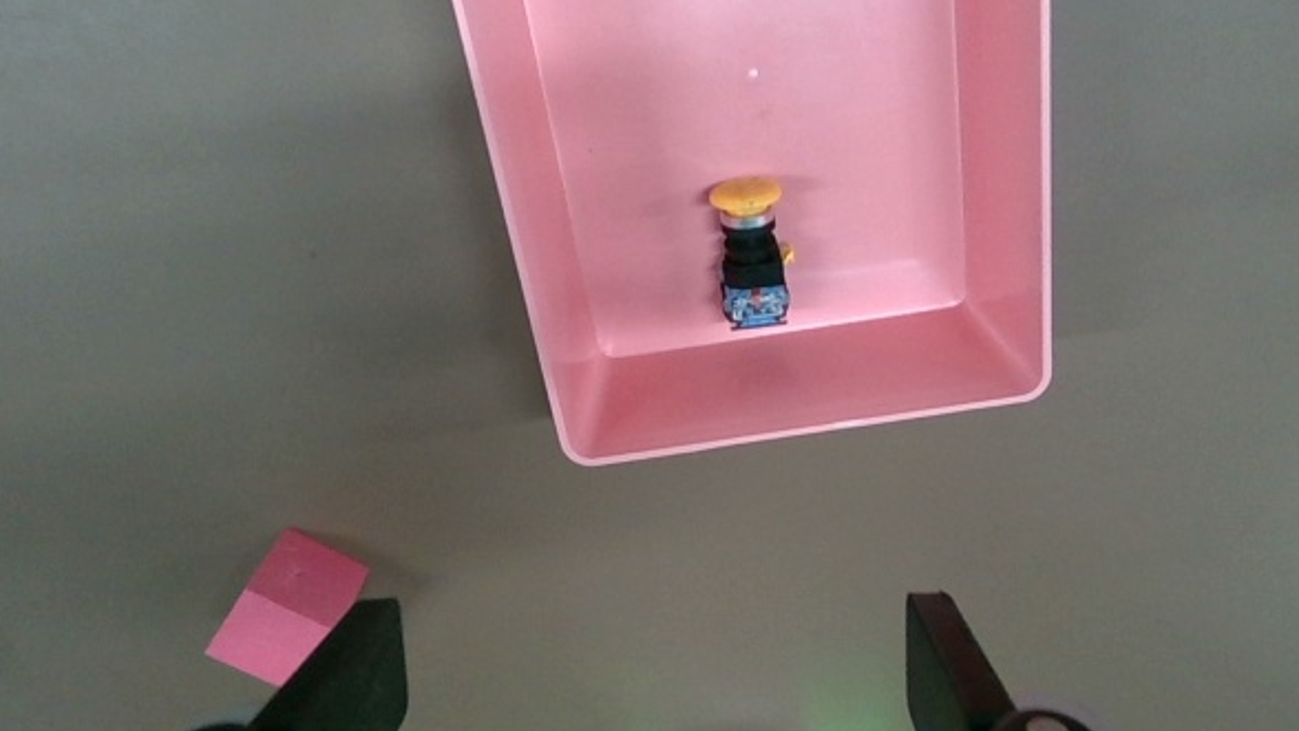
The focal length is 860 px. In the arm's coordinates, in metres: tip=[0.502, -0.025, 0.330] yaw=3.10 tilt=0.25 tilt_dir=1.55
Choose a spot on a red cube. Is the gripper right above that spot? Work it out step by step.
Red cube: at (288, 604)
Spot straight below the gripper: (682, 191)
Gap right in the image: about -0.239 m
Gap up in the image: about -0.237 m
Image right, in the arm's axes = (cos(yaw), sin(yaw)) = (cos(3.10), sin(3.10)) = (-0.999, 0.042)
Image up, in the arm's axes = (-sin(yaw), cos(yaw)) = (-0.042, -0.999)
Move = gap right * image right + gap up * image up = -0.239 * (-0.999, 0.042) + (-0.237) * (-0.042, -0.999) = (0.249, 0.227) m
Target = tip + move = (0.502, -0.025) + (0.249, 0.227) = (0.751, 0.202) m
Length of the move = sqrt(0.249^2 + 0.227^2) = 0.337 m
Lined up (within 0.02 m)? 0.337 >= 0.02, so no
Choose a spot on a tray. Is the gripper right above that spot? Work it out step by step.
Tray: at (1006, 96)
Spot straight below the gripper: (682, 191)
Gap right in the image: about 0.155 m
Gap up in the image: about 0.058 m
Image right, in the arm's axes = (cos(yaw), sin(yaw)) = (cos(3.10), sin(3.10)) = (-0.999, 0.042)
Image up, in the arm's axes = (-sin(yaw), cos(yaw)) = (-0.042, -0.999)
Move = gap right * image right + gap up * image up = 0.155 * (-0.999, 0.042) + 0.058 * (-0.042, -0.999) = (-0.157, -0.051) m
Target = tip + move = (0.502, -0.025) + (-0.157, -0.051) = (0.345, -0.076) m
Length of the move = sqrt((-0.157)^2 + (-0.051)^2) = 0.165 m
Lined up (within 0.02 m)? 0.165 >= 0.02, so no
